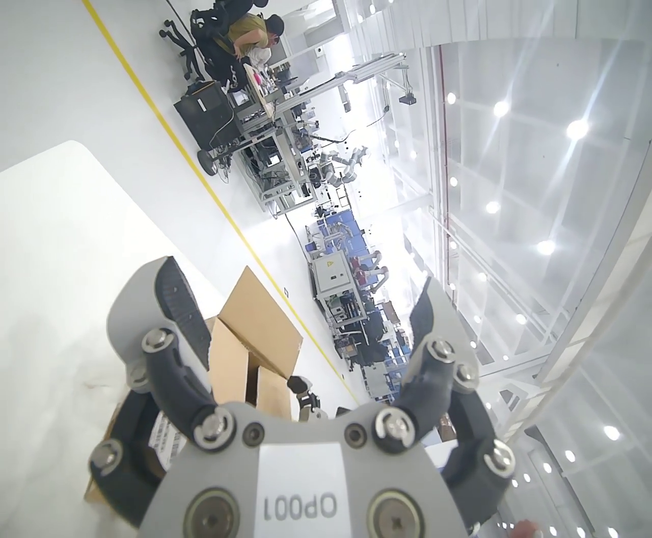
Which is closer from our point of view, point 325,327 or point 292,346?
point 292,346

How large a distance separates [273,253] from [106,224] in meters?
3.044

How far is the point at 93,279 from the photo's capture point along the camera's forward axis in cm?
39.9

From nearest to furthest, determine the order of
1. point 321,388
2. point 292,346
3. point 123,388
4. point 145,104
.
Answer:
point 123,388
point 292,346
point 145,104
point 321,388

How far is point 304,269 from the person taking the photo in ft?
16.140

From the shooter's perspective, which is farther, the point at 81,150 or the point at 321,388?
the point at 321,388

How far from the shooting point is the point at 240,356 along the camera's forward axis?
446 millimetres

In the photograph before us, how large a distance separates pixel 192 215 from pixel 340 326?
3.994 m

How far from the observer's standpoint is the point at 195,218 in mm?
1915

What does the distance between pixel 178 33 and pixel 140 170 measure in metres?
2.181

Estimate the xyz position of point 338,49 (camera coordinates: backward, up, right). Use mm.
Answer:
(-4650, 4295, 576)

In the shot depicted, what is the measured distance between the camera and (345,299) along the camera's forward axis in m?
5.183

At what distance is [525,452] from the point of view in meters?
4.699

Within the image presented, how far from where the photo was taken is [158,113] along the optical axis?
1858mm

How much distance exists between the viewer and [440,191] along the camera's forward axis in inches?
210.95

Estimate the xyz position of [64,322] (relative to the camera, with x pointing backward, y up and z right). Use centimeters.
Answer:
(-33.4, -8.4, -36.1)

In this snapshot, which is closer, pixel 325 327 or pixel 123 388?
pixel 123 388

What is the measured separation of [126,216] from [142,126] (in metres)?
1.611

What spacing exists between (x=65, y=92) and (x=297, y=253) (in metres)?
3.887

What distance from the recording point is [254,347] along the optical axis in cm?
49.0

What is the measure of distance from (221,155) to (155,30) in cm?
147.4

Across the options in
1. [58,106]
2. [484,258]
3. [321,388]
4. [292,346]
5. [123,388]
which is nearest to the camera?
[123,388]

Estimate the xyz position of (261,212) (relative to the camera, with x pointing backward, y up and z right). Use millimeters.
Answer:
(-3627, 789, -719)
